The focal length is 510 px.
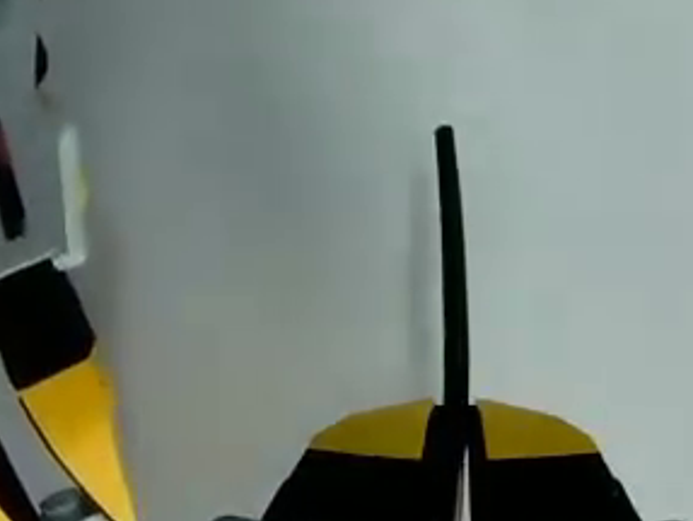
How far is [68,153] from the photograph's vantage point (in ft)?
0.332

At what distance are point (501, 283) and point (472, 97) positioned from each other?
0.240ft

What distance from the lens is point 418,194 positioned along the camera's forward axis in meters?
0.168

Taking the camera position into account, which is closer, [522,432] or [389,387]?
[522,432]

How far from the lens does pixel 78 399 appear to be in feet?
0.328

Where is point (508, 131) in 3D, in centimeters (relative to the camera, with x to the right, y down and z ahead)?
(5.8, -4.6, 17.4)

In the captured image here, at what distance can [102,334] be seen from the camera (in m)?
0.159

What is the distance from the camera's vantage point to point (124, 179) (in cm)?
18.0

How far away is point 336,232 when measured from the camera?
0.543 ft

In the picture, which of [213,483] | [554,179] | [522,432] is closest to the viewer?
[522,432]

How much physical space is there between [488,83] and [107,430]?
0.567 ft

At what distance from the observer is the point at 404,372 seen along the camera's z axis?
148 millimetres

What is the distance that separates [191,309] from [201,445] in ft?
0.141

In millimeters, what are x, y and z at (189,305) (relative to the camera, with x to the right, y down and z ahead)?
(-51, 16, 161)

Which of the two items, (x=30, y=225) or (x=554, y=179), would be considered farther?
(x=554, y=179)

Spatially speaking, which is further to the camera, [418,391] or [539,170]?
[539,170]

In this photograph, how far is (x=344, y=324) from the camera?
0.155m

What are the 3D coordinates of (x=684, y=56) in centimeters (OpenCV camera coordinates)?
(15.3, -8.8, 18.1)

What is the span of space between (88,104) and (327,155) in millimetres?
112

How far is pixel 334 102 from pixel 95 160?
99 millimetres

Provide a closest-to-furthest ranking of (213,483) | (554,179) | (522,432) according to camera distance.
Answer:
(522,432)
(213,483)
(554,179)

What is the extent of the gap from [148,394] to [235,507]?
0.143 ft

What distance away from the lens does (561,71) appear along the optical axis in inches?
7.17
